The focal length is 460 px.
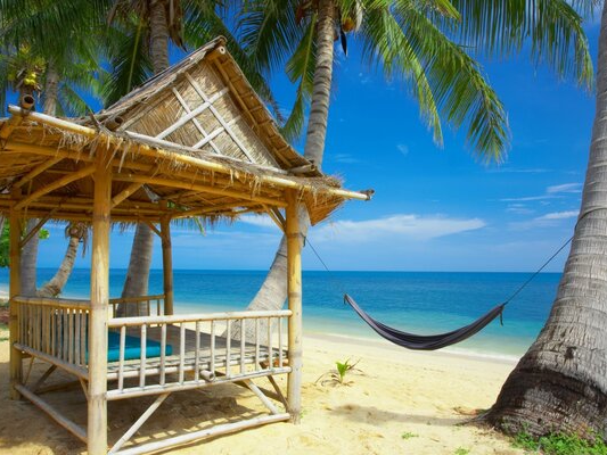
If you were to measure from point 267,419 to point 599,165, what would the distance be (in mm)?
3830

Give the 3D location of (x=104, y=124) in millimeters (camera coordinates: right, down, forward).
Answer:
(-1433, -741, 3306)

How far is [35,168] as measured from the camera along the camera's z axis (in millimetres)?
3983

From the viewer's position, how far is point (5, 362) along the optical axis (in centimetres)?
644

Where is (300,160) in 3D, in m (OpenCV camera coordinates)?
(-0.03, -0.65, 4.51)

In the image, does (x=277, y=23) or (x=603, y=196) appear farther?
(x=277, y=23)

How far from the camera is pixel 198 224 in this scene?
1255cm

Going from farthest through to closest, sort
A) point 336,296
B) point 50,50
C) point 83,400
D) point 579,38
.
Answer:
point 336,296, point 50,50, point 579,38, point 83,400

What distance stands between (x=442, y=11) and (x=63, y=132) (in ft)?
17.8

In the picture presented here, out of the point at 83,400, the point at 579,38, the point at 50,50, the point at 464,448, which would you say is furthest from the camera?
the point at 50,50

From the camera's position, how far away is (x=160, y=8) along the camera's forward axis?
7.63 meters

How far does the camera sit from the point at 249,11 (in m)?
9.23

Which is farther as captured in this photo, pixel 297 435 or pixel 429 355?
pixel 429 355

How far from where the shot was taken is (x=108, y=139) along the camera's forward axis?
3113 mm

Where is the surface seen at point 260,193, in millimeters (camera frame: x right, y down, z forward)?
(-422, -327, 4489)

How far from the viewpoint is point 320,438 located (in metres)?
4.04

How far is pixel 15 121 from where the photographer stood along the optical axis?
9.04 feet

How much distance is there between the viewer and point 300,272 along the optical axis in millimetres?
4500

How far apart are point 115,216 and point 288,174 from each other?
276 cm

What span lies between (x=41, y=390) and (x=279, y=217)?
310 centimetres

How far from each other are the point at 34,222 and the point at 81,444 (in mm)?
7965

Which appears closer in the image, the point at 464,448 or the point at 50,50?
the point at 464,448

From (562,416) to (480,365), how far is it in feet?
22.7
